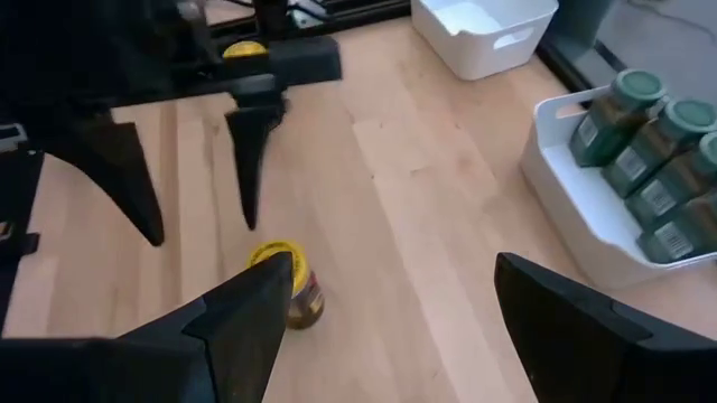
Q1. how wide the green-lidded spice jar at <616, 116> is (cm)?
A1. ~5.2 centimetres.

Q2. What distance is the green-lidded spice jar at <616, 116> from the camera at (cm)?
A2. ~36.2 centimetres.

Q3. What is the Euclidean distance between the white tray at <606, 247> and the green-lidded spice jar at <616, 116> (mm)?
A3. ~140 millimetres.

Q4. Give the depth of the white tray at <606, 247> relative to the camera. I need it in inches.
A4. ~12.5 inches.

